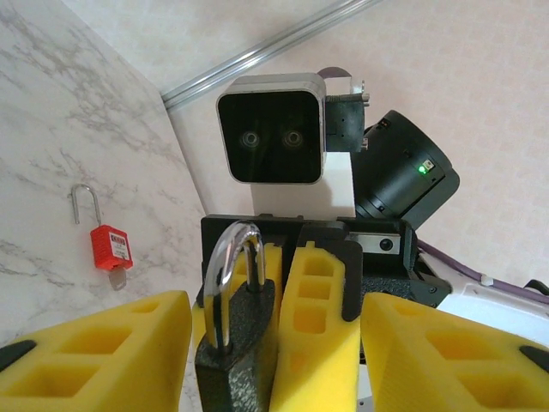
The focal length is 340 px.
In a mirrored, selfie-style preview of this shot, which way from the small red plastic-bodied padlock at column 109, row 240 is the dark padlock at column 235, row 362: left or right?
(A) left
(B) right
(A)
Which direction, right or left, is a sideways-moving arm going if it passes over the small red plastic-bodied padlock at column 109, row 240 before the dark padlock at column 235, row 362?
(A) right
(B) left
(A)
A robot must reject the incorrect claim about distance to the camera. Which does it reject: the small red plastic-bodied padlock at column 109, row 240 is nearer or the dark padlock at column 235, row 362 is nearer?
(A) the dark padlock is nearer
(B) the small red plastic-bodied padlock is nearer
(B)
